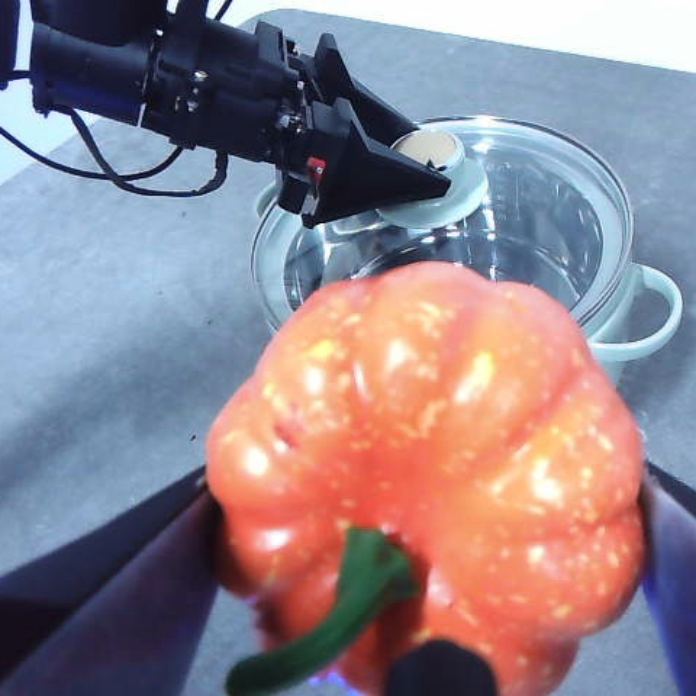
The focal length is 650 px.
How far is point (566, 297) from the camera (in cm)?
48.3
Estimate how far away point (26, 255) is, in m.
0.68
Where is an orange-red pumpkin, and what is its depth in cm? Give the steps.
Position in the image: (427, 480)
Endpoints: (209, 479), (641, 479)
Size in the image = 641 - 209 = 432 px
True size ~ 6.5 cm
Distance = focal length * true size / size in the image = 650 * 6.5 / 432 = 9.8 cm
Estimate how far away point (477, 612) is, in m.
0.09
